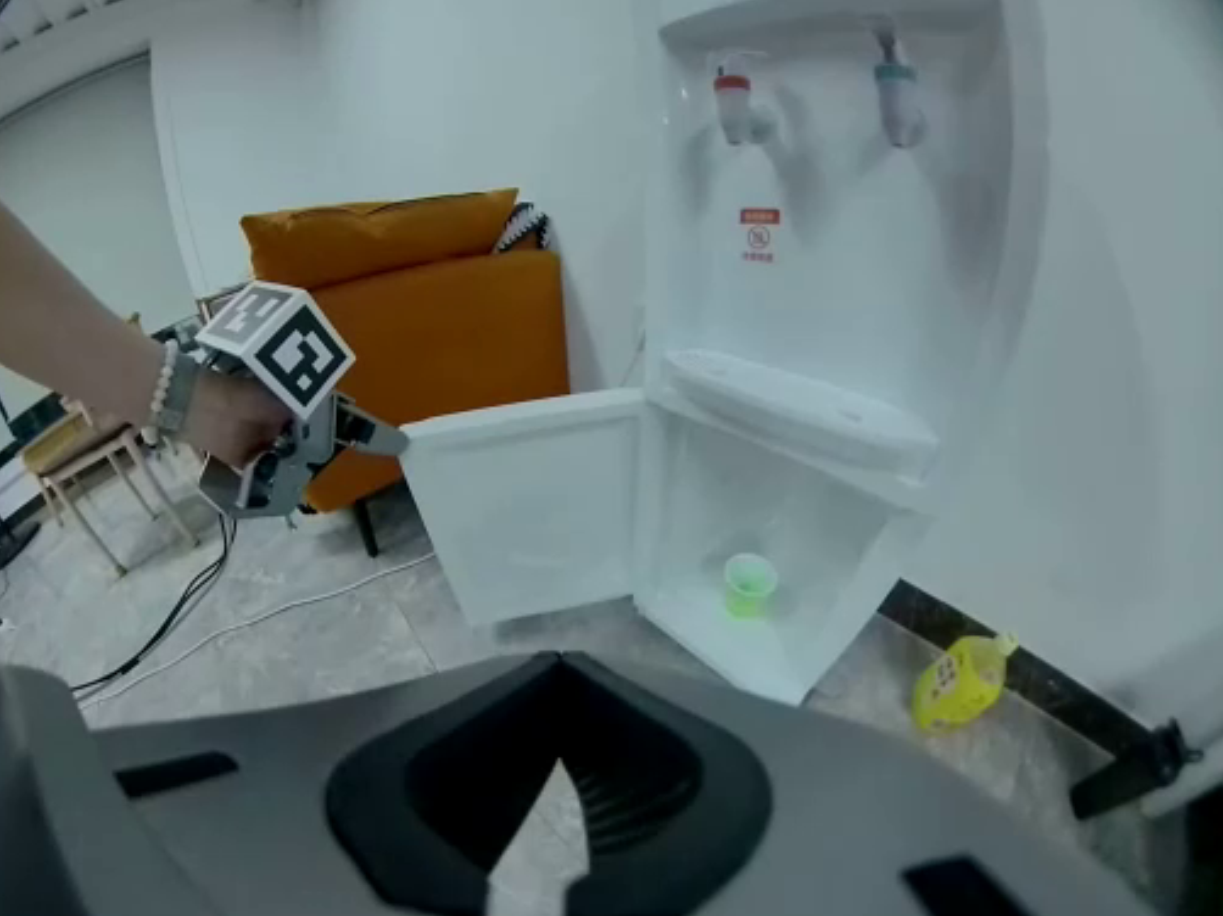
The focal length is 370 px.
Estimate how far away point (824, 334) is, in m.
0.24
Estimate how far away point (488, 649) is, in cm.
56.4
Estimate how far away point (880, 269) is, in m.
0.19
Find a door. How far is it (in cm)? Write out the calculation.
Pixel: (529, 507)
Edge pixels: (427, 528), (633, 491)
Span in the image = √((633 − 427)² + (528 − 491)²) = 209 px
Real span ≈ 25.0 cm
Distance from the camera = focal length × real span ÷ span in the image = 370 × 25.0 ÷ 209 = 44.3 cm
